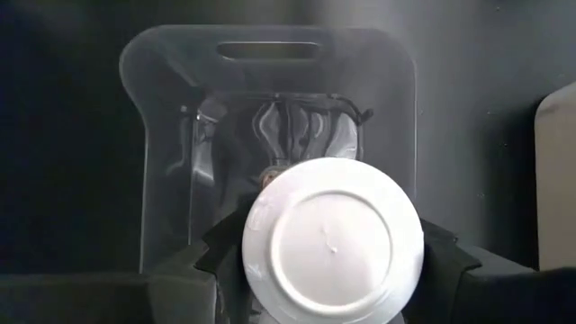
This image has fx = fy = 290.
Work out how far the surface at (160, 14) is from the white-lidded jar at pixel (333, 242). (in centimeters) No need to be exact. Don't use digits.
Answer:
Twenty-four centimetres.
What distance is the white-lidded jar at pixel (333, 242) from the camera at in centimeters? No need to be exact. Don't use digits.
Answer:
Seven centimetres.
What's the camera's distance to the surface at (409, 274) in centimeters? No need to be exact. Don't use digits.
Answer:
Seven centimetres.
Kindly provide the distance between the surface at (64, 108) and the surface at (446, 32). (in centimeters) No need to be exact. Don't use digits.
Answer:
Thirty centimetres.
